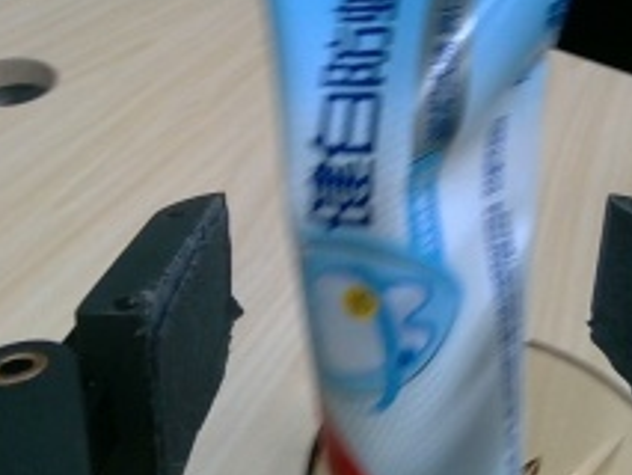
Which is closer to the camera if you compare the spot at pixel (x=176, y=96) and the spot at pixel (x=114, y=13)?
spot at pixel (x=176, y=96)
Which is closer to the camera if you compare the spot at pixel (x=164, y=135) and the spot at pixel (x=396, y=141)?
spot at pixel (x=396, y=141)
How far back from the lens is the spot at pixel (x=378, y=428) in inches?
4.2
